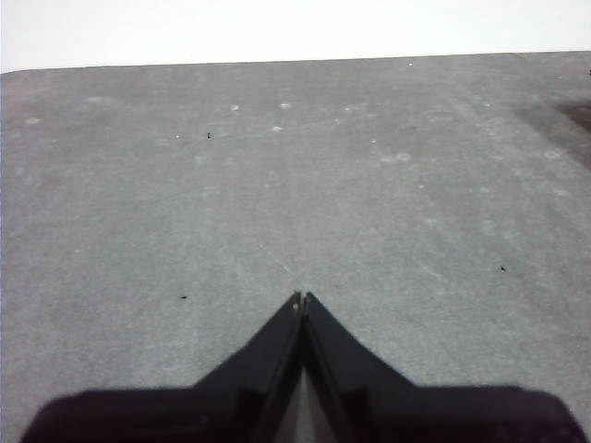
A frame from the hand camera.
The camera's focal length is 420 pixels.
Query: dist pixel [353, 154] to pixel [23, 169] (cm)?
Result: 31.9 centimetres
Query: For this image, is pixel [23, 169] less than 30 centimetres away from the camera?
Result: No
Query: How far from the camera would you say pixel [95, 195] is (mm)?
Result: 366 millimetres
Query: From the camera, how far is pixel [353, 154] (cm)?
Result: 42.9 centimetres
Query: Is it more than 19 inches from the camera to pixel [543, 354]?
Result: No
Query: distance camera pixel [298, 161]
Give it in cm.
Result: 41.9 centimetres
